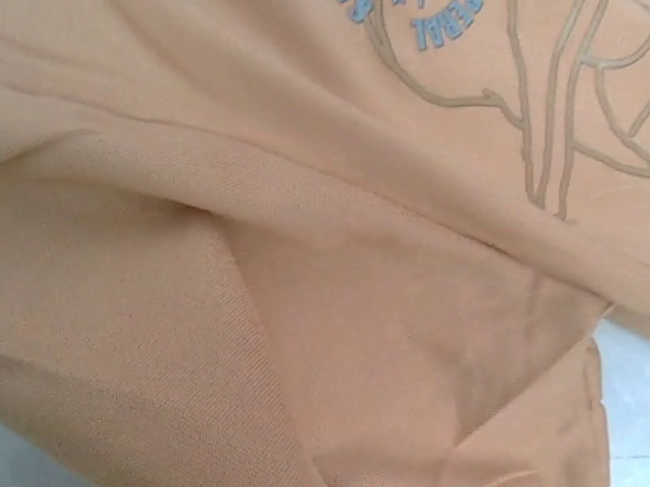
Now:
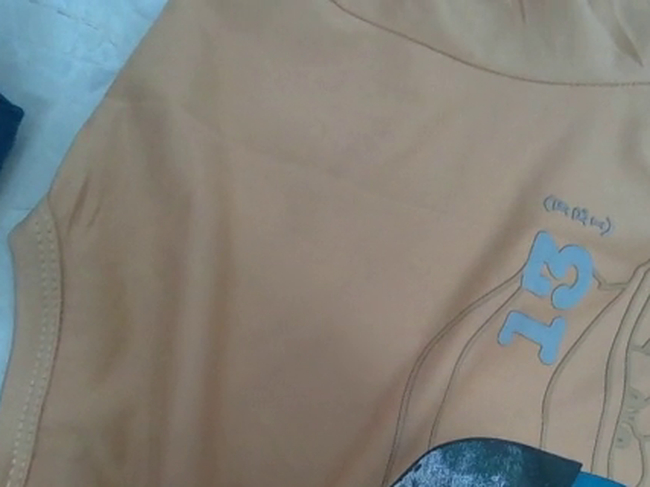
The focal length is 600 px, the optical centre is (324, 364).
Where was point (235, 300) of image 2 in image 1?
out of view
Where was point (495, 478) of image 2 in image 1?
out of view
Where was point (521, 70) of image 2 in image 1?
out of view
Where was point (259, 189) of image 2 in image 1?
out of view
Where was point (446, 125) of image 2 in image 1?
out of view
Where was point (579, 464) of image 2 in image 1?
out of view
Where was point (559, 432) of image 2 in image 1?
out of view
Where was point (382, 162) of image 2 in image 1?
out of view
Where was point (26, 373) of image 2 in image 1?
out of view
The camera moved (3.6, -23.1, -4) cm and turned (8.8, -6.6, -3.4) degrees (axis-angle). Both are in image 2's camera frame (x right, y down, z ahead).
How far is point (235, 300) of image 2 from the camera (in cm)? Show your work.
Same point in image 1: out of view, so can't triangulate
Depth by eye ≈ 20.1 cm
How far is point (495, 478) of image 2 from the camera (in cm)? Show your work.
Same point in image 1: out of view, so can't triangulate
Depth by eye ≈ 21.2 cm
